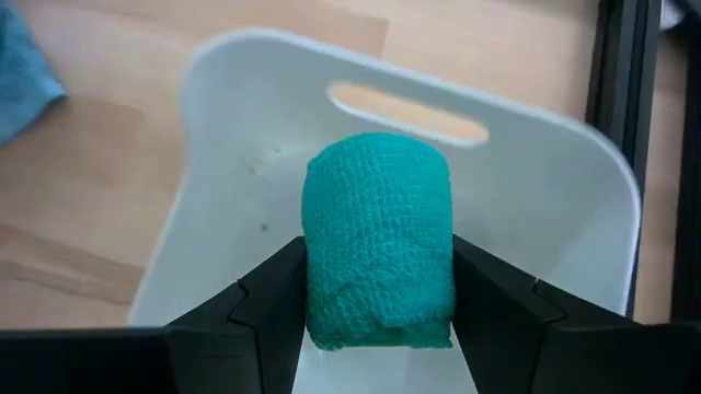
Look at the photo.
camera range to the surface at (640, 238)	7.2 inches.
the surface at (367, 270) camera distance	3.2 inches.
the surface at (153, 51) camera distance	7.6 inches.
the surface at (69, 94) camera distance	7.3 inches.
the surface at (455, 292) depth value	3.6 inches.
